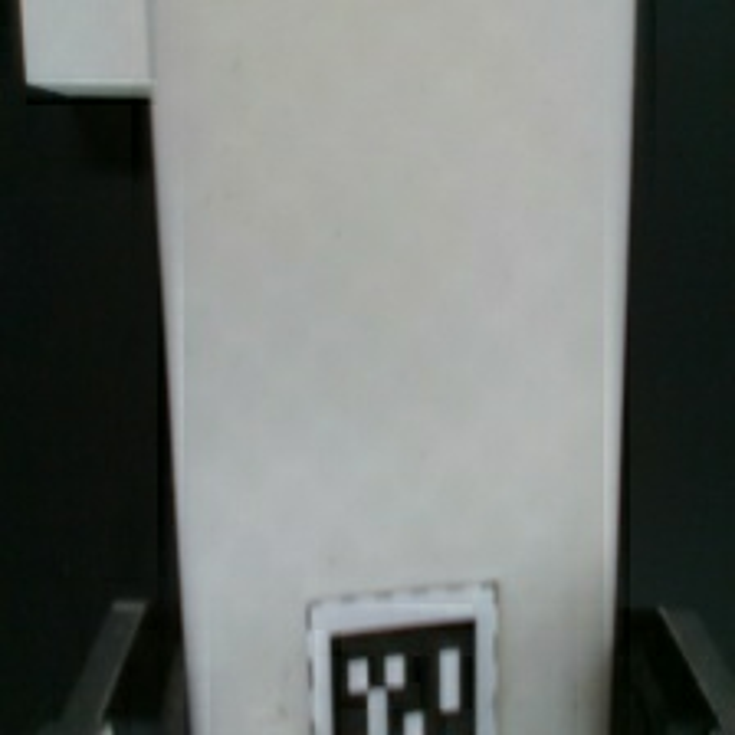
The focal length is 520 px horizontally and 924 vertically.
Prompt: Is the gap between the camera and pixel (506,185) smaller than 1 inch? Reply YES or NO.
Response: NO

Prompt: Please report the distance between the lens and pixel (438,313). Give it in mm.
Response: 62 millimeters

